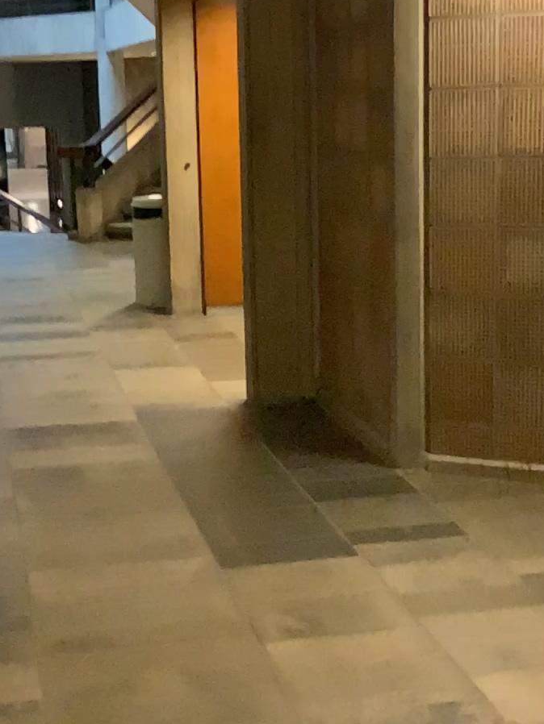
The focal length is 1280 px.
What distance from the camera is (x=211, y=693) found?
3.19m

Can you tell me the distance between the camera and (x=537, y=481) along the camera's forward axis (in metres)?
4.74

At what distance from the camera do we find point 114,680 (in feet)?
10.7

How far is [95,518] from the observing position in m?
4.42

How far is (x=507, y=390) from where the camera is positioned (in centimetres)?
486

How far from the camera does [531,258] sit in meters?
4.71

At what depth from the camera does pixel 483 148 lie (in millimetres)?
4698

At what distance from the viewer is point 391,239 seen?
16.0ft

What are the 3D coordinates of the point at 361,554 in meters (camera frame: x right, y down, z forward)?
(0.28, 0.60, 4.10)

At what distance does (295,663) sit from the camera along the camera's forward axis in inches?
132
